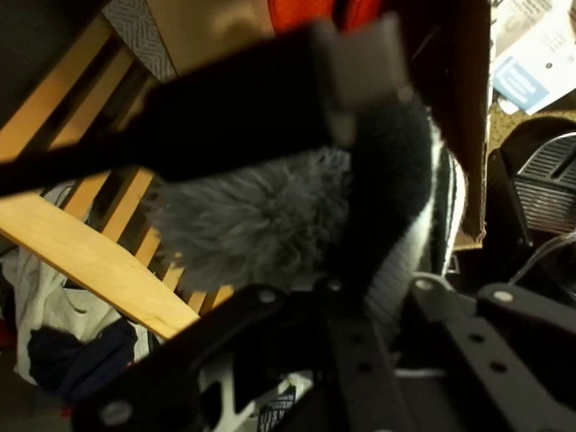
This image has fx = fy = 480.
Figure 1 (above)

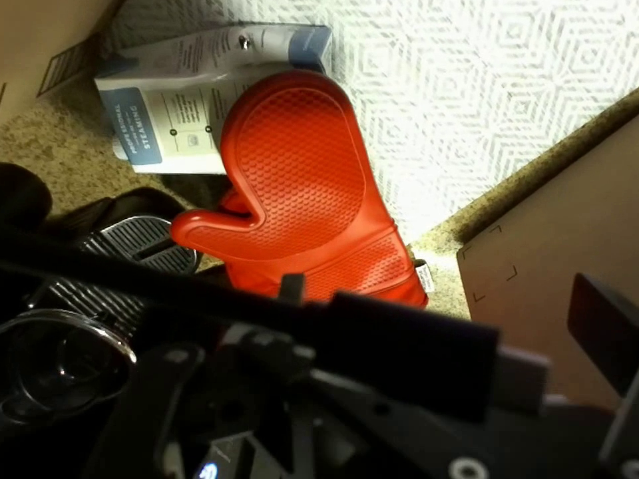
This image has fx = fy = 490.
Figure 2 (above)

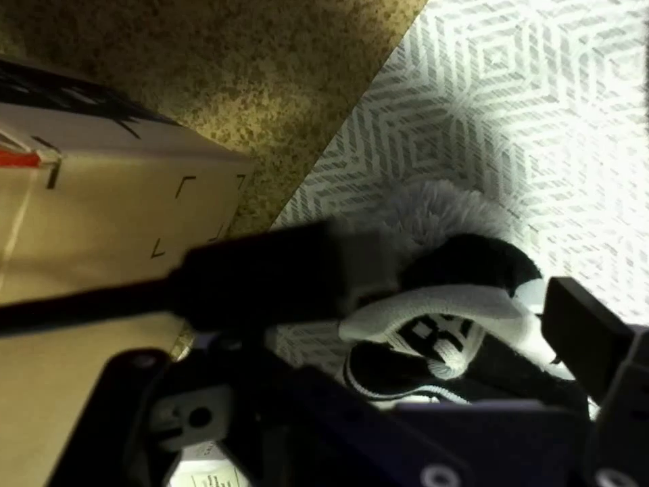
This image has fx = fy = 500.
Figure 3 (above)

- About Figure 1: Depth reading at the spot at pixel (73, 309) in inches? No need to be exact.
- 49 inches
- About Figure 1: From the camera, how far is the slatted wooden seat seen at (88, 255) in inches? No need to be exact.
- 26 inches
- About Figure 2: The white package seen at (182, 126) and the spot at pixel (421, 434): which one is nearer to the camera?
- the spot at pixel (421, 434)
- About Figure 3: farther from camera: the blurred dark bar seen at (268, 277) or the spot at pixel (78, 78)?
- the spot at pixel (78, 78)
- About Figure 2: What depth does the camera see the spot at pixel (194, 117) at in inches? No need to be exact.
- 17 inches
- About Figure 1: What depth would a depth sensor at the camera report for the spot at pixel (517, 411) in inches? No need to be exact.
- 3 inches
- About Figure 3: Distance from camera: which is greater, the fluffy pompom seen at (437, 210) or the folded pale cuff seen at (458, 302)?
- the fluffy pompom
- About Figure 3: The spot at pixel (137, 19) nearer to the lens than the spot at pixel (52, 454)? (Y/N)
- N
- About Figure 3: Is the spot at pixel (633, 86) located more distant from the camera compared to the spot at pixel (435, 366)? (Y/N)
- Y
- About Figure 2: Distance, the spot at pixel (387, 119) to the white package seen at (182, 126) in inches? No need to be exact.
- 7 inches
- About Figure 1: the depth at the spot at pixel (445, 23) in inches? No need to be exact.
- 18 inches
